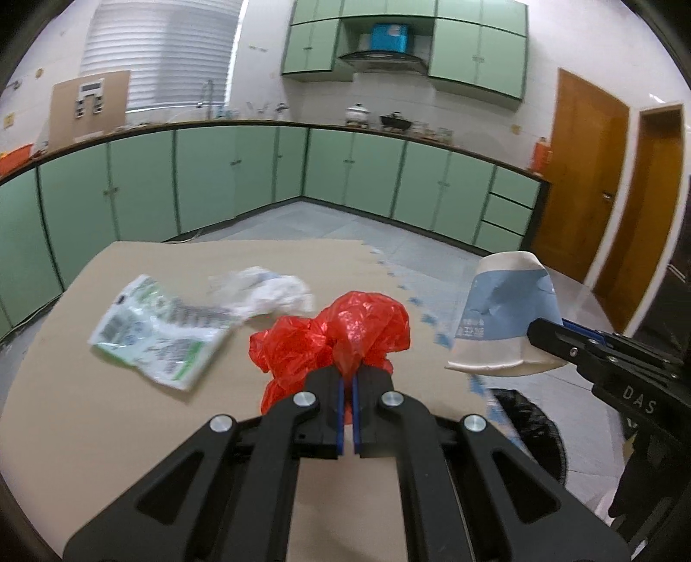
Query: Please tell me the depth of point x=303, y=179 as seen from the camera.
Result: 96.5 in
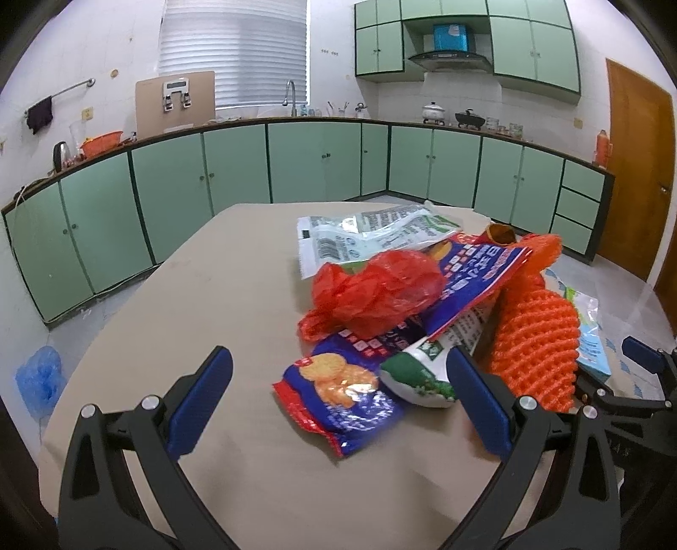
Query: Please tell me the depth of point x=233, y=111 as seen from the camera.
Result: 62.6 in
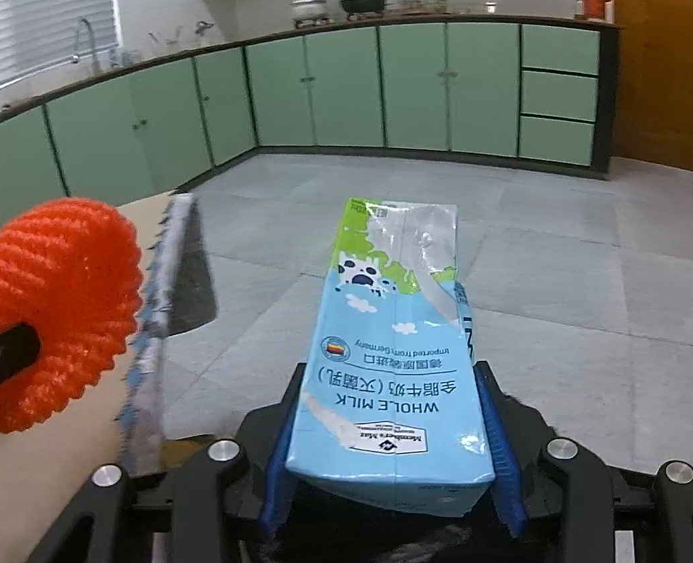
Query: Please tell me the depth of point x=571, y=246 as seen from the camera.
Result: 49.3 in
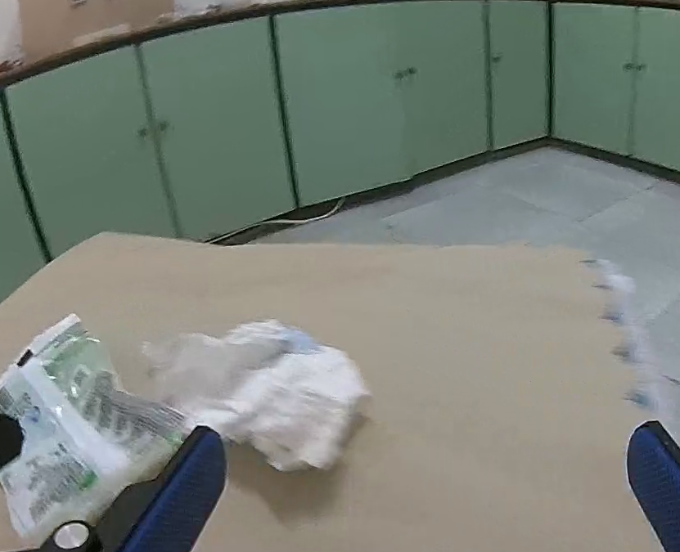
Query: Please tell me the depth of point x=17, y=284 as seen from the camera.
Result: 53.7 in
